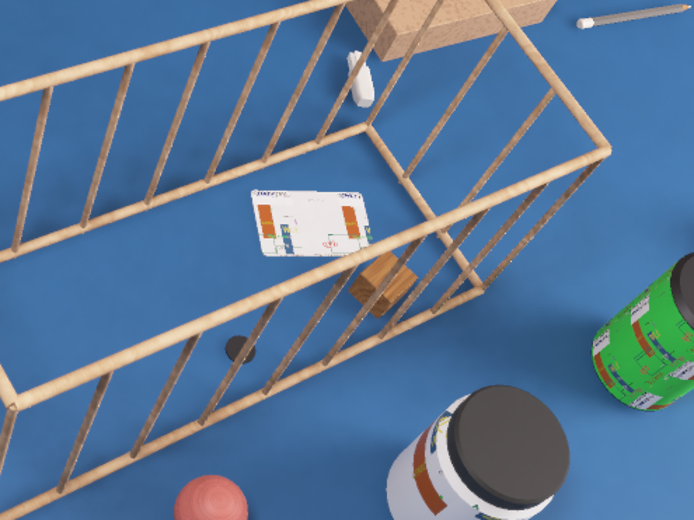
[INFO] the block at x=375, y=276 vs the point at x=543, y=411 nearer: The point at x=543, y=411.
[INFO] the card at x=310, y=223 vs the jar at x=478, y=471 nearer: The jar.
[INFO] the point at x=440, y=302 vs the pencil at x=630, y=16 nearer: The point at x=440, y=302.
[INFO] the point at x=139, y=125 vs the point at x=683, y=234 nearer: The point at x=139, y=125.
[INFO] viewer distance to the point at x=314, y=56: 29.2 in.
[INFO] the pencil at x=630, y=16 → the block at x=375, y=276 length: 16.8 in.
